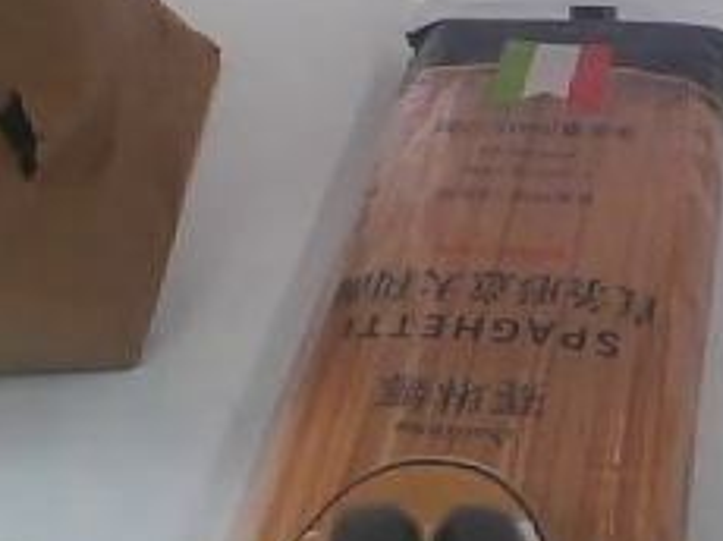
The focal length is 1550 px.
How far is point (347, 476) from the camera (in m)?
0.302
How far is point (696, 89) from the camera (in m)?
0.401
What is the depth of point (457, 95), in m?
0.408
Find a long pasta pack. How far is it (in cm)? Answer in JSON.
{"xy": [507, 344], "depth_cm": 32.5}
